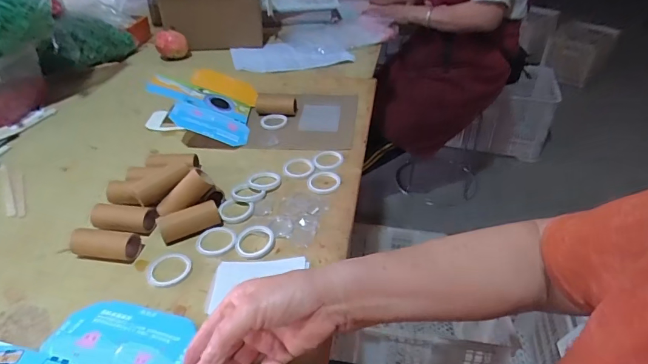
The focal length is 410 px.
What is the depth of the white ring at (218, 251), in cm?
50.4
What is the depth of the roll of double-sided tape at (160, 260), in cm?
46.8
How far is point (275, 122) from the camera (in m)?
0.732
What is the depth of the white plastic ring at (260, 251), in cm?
49.8
